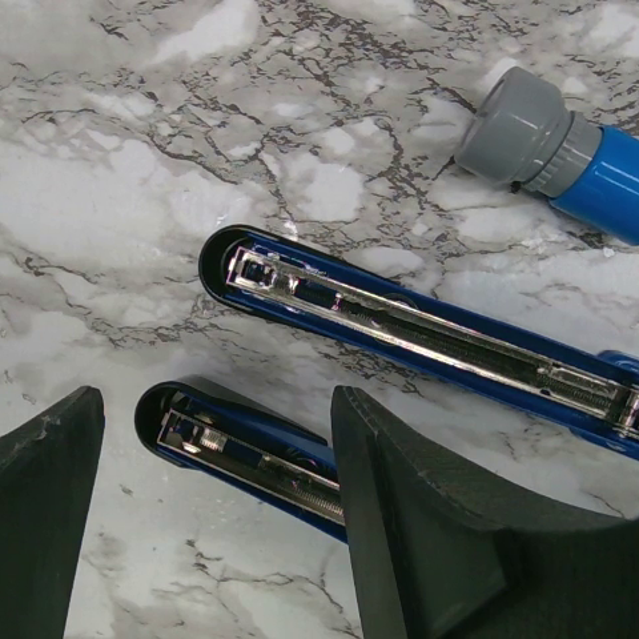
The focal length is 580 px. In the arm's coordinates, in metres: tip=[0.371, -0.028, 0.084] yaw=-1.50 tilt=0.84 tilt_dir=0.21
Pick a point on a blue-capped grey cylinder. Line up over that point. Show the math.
Blue-capped grey cylinder: at (534, 147)
Going straight down, the gripper lands at: (254, 368)
Offset right in the picture ≈ 0.088 m
Offset up in the picture ≈ 0.070 m
Picture right, in the arm's axes = (cos(yaw), sin(yaw)) = (cos(-1.50), sin(-1.50)) = (0.071, -0.997)
Picture up, in the arm's axes = (-sin(yaw), cos(yaw)) = (0.997, 0.071)
Move = offset right * picture right + offset up * picture up = 0.088 * (0.071, -0.997) + 0.070 * (0.997, 0.071) = (0.076, -0.083) m
New position = tip + move = (0.371, -0.028) + (0.076, -0.083) = (0.447, -0.111) m
Distance to move = sqrt(0.076^2 + (-0.083)^2) = 0.113 m
Lined up before moving (within 0.02 m)? 0.113 >= 0.02, so no
